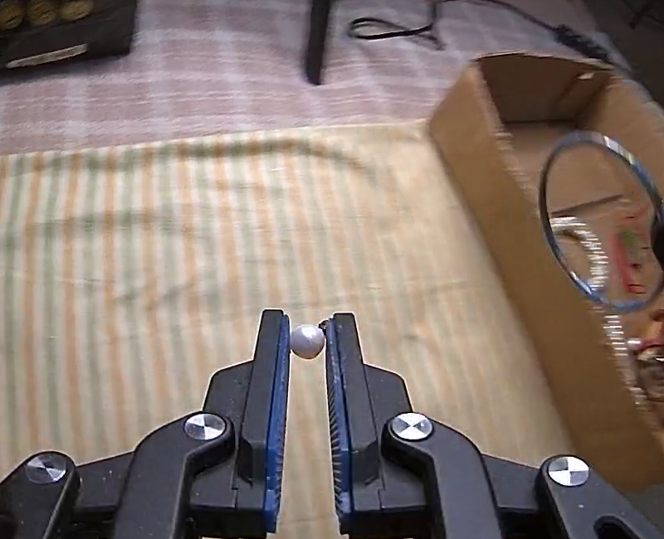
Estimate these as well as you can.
Tell me how far into the scene point [353, 417] sits, measured from the camera. [centimeters] -> It's roughly 8.8 centimetres from the lens.
distance camera point [353, 333]
[centimeters] -> It's 11.6 centimetres away.
Estimate, in the real 3D scene, the distance from point [24, 296] to point [23, 376]. [centimeters] -> It comes to 3.6 centimetres.
I need to know which of point [23, 376] and point [22, 167] is farther from the camera. -> That would be point [22, 167].
which is deeper point [382, 269] or point [24, 296] -> Point [382, 269] is the farther one.
What distance is point [644, 360] from the camera at, in centimeters? -> 26.7 centimetres from the camera.
Find the real distance, not the image one, between point [382, 269] and point [353, 333]. [centimeters] -> Estimated: 14.8 centimetres.
Using depth, how far is point [353, 417] from point [644, 360], in centimeters? -> Somewhere around 26.0 centimetres.
